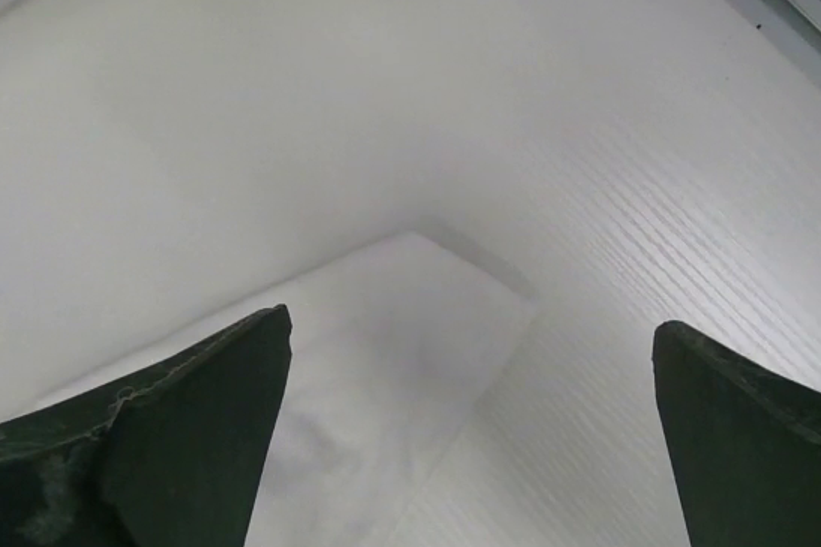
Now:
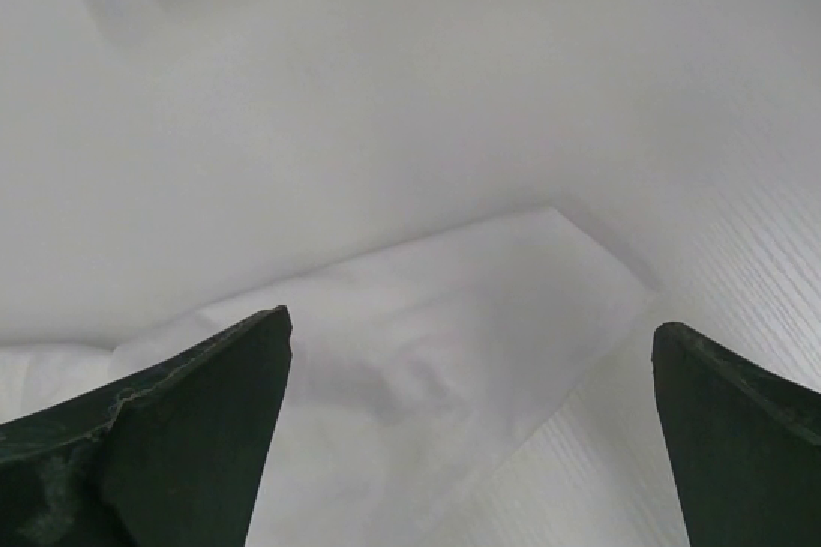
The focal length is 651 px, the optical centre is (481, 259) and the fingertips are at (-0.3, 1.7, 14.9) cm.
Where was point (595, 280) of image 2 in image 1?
[471, 301]
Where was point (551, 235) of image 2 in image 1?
[418, 259]
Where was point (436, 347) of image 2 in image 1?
[316, 399]
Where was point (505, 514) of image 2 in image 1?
out of view
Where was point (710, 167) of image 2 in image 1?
[569, 167]
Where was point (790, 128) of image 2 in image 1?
[640, 118]
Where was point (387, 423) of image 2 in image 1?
[276, 492]
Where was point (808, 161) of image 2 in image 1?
[662, 149]
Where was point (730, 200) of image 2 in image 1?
[593, 198]
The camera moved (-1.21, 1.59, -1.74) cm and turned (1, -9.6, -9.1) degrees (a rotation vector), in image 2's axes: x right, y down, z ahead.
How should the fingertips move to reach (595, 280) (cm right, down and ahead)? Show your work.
Same point in image 1: (471, 301)
Lens distortion: small
Corrected for the turn = (471, 301) rotated by (-1, 9.6, 9.1) degrees = (573, 320)
Parallax in y = 320 − 280 = 40 px
Pixels from centre = 320 − 259 = 61 px
Depth = (focal length × move down − pixels from centre × move ahead) ÷ parallax = (651 × 1.59 − 61 × (-1.74)) ÷ 40 = (1035.09 − (-106.14)) ÷ 40 = 1141.23 ÷ 40 = 28.5 cm
Right of the camera = (x − centre x) × depth ÷ focal length = (595 − 481) × 28.5 ÷ 651 = 5.0 cm
Down from the camera = (y − centre y) × depth ÷ focal length = (280 − 259) × 28.5 ÷ 651 = 0.9 cm
Offset = (right, down, depth) − fingertips = (5.0, 0.9, 28.5) − (-0.3, 1.7, 14.9) = (5.3, -0.8, 13.6) cm
Is that point where the fingertips would close? no
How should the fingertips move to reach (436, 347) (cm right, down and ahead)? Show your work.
Same point in image 1: (316, 399)
Lens distortion: small
Corrected for the turn = (316, 399) rotated by (-1, 9.6, 9.1) degrees = (407, 388)
Parallax in y = 388 − 347 = 41 px
Pixels from centre = 388 − 259 = 129 px
Depth = (focal length × move down − pixels from centre × move ahead) ÷ parallax = (651 × 1.59 − 129 × (-1.74)) ÷ 41 = (1035.09 − (-224.46)) ÷ 41 = 1259.55 ÷ 41 = 30.7 cm
Right of the camera = (x − centre x) × depth ÷ focal length = (436 − 481) × 30.7 ÷ 651 = -2.1 cm
Down from the camera = (y − centre y) × depth ÷ focal length = (347 − 259) × 30.7 ÷ 651 = 4.1 cm
Offset = (right, down, depth) − fingertips = (-2.1, 4.1, 30.7) − (-0.3, 1.7, 14.9) = (-1.8, 2.4, 15.8) cm
Is that point where the fingertips would close? no
